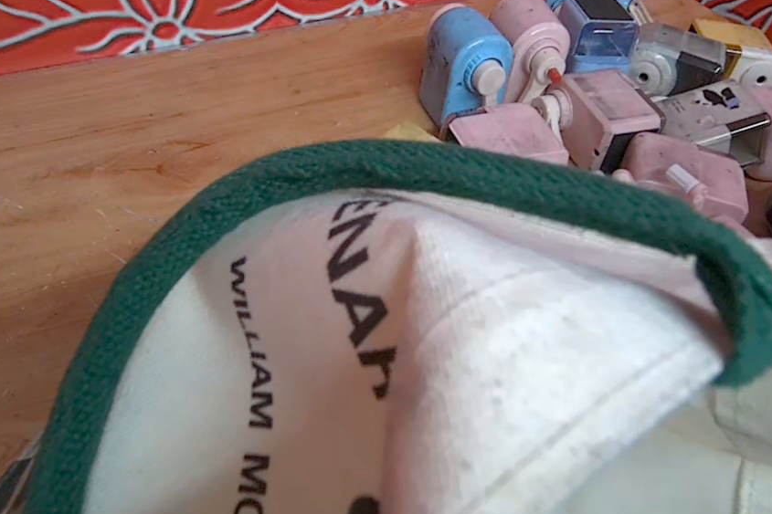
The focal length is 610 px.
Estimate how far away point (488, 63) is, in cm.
48.1
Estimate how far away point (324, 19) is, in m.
0.67
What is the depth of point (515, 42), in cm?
49.7
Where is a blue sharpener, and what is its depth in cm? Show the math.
Location: (597, 21)
Edges: (568, 33), (636, 32)
Size in pixels = sqrt((636 - 568)^2 + (33 - 32)^2) = 68 px
Real size: about 5.7 cm
Depth = focal length * real size / size in pixels = 610 * 5.7 / 68 = 51.1 cm
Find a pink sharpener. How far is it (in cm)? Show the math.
Location: (511, 131)
Edges: (455, 117), (557, 137)
Size in pixels = sqrt((557 - 455)^2 + (137 - 117)^2) = 104 px
Real size: about 7.4 cm
Depth = focal length * real size / size in pixels = 610 * 7.4 / 104 = 43.4 cm
